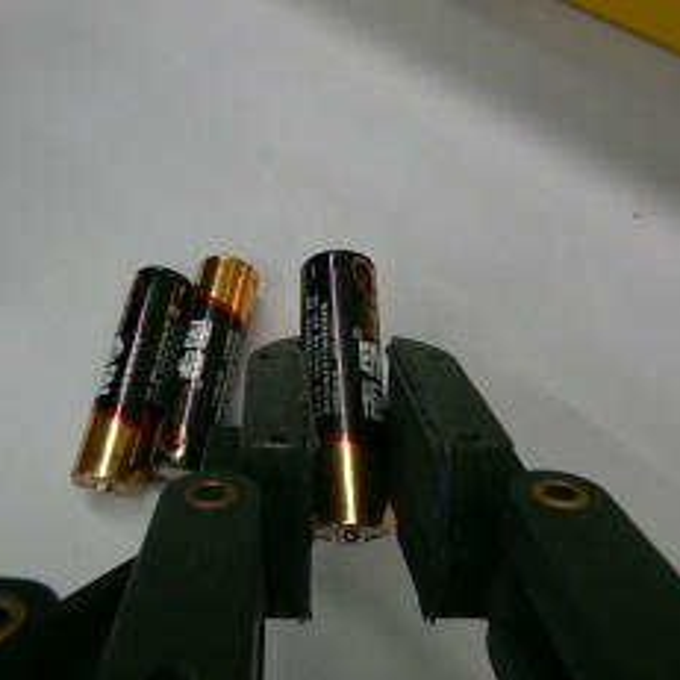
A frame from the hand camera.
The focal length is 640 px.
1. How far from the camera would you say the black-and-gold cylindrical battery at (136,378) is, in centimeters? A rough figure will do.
13
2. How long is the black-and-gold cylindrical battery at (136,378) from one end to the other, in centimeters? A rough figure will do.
5
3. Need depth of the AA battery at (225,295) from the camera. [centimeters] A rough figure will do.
14
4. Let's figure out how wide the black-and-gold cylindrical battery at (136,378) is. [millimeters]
14
